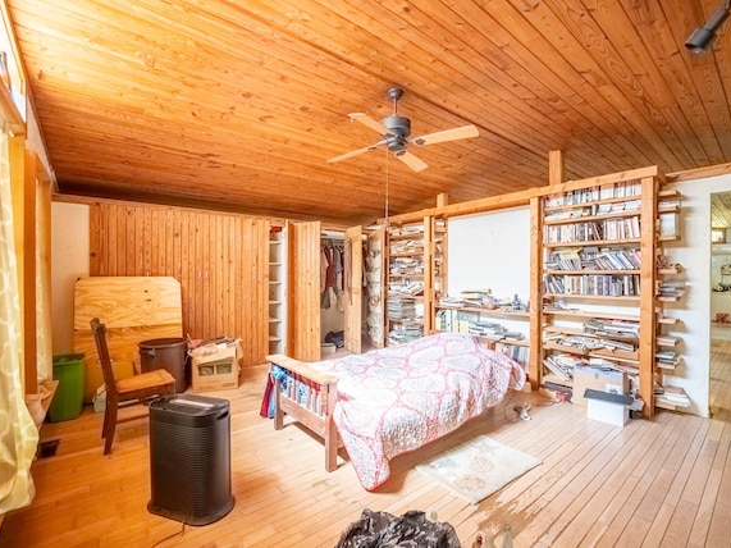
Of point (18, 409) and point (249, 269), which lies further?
point (249, 269)

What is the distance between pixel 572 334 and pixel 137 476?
4.02 meters

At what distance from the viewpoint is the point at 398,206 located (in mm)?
6277

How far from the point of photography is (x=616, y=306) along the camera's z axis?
11.9 feet

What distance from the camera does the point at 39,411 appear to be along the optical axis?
7.91 ft

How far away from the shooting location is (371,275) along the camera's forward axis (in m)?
6.11

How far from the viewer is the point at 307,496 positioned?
2.17 m

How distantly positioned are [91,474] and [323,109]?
3.25 m

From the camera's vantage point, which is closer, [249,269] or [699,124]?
[699,124]

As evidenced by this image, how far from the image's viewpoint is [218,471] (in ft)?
6.42

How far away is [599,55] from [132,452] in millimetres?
4329

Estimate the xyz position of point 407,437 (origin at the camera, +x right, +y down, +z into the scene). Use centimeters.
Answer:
(28, 108, 234)

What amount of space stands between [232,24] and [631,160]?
444 centimetres

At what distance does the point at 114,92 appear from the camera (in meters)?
2.88

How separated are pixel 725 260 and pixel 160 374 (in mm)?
14002

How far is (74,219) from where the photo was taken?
3.95m

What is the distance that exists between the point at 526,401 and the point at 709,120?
3094 mm

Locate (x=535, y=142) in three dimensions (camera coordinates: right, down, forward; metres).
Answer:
(1.85, -1.42, 3.81)

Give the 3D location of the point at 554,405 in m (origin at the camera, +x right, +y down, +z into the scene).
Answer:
(1.94, 1.34, 3.58)

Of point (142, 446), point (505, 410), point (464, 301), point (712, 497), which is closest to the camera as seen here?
point (712, 497)

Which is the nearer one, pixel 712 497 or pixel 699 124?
pixel 712 497

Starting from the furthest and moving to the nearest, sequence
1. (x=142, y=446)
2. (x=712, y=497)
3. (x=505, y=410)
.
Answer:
(x=505, y=410) > (x=142, y=446) > (x=712, y=497)

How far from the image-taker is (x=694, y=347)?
128 inches
